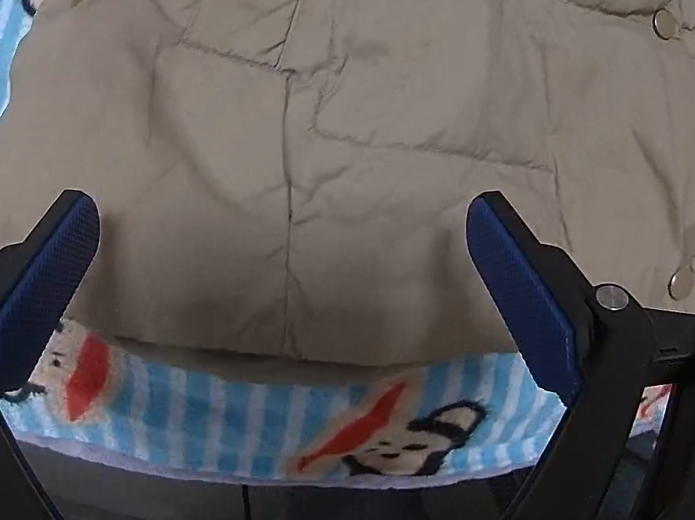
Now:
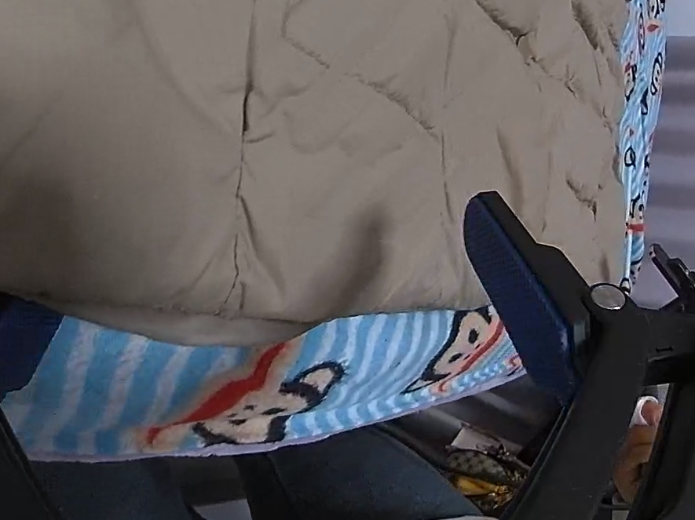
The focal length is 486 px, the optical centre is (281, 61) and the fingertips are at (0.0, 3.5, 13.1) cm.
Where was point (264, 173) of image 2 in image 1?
[309, 248]
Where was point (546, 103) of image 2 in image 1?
out of view
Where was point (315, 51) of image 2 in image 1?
[350, 135]
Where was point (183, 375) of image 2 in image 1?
[308, 413]
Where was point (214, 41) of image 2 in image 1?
[254, 154]
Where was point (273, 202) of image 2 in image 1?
[322, 269]
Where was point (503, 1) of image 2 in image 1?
out of view
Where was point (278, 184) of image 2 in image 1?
[326, 254]
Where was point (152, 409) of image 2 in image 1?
[287, 441]
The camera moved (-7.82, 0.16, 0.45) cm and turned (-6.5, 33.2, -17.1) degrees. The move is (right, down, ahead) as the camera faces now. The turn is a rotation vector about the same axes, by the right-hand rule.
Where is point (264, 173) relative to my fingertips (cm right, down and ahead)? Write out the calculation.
Same point in image 1: (309, 248)
Lens distortion: small
Without the rotation = (309, 248) rotated by (6.5, -33.2, 17.1) degrees = (-50, 168)
Parallax in x = -50 - 264 = -314 px
Pixels from centre = -50 - 281 = -331 px
Depth = (focal length · move right - pixels from centre · move ahead) / parallax = (486 · (-7.82) - (-331) · 0.45) / (-314) = (-3800.52 - (-148.95)) / (-314) = -3651.57 / (-314) = 11.6 cm
Right of the camera = (x - centre x) · depth / focal length = (264 - 281) · 11.6 / 486 = -0.4 cm
Down from the camera = (y - centre y) · depth / focal length = (173 - 61) · 11.6 / 486 = 2.7 cm
Offset = (right, down, depth) - fingertips = (-0.4, 2.7, 11.6) - (0.0, 3.5, 13.1) = (-0.4, -0.8, -1.5) cm
Between the fingers? maybe
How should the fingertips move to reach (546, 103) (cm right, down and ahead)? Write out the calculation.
Same point in image 1: out of view, so can't triangulate
Estimated depth ≈ 25.0 cm
Right of the camera ≈ 15.3 cm
Down from the camera ≈ 2.5 cm
Offset = (right, down, depth) - fingertips = (15.3, 2.5, 25.0) - (0.0, 3.5, 13.1) = (15.3, -1.0, 11.9) cm
Between the fingers? no
